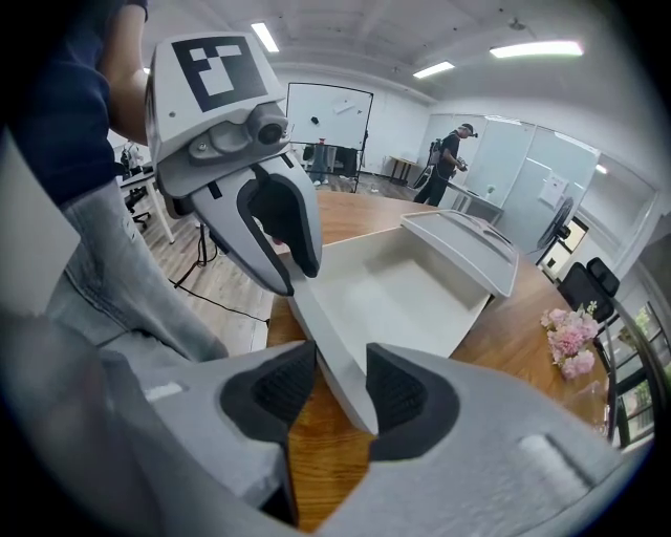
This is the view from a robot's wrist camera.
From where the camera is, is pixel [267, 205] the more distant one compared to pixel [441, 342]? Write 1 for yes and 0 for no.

0

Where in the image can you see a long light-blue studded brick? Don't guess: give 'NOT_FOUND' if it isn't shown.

NOT_FOUND

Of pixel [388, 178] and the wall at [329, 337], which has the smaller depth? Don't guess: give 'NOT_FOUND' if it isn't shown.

It looks like the wall at [329, 337] is nearer.

